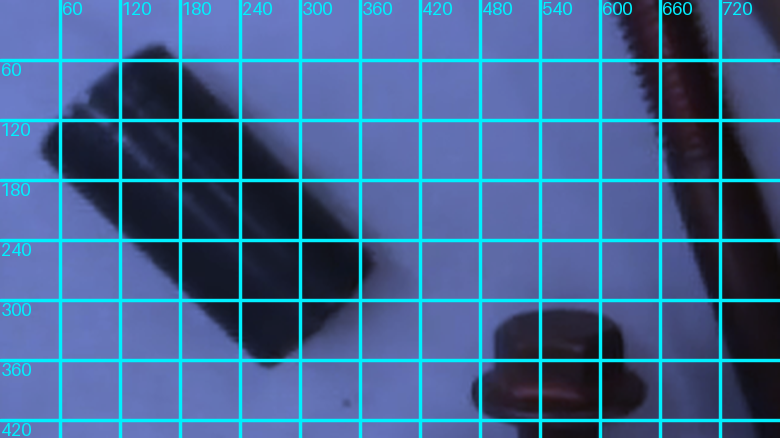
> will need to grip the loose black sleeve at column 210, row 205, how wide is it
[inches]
The loose black sleeve at column 210, row 205 has a width of 0.7 inches.
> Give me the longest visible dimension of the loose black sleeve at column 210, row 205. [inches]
The span of the loose black sleeve at column 210, row 205 along its longest direction is 1.4 inches.
